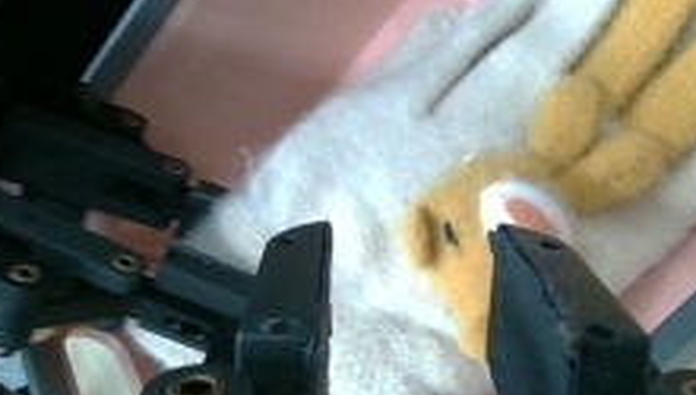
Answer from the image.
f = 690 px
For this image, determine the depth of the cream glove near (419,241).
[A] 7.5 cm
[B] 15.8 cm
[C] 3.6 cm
B
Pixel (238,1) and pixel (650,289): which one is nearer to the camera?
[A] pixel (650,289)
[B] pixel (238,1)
A
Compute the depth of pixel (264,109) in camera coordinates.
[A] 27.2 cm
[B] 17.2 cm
A
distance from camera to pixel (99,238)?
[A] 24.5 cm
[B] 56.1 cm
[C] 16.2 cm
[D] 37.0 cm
C
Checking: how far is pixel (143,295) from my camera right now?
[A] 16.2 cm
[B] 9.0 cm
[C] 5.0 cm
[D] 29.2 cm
A
